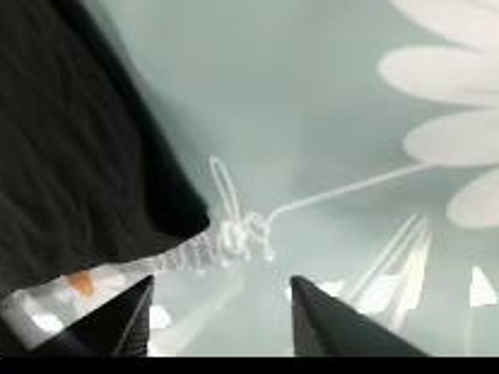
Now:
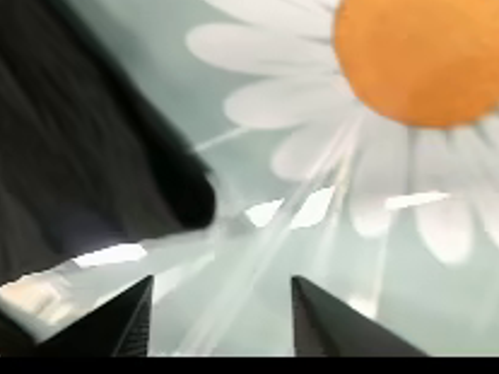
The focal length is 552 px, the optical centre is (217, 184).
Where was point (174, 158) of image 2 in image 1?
moved
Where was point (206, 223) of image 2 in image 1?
moved
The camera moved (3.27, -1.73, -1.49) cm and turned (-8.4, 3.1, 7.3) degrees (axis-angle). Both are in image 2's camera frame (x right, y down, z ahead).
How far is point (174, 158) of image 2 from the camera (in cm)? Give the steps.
Match in image 1: it moved, so can't triangulate
Depth ≈ 20.9 cm
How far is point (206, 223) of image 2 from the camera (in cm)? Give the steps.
Match in image 1: it moved, so can't triangulate
Depth ≈ 23.0 cm
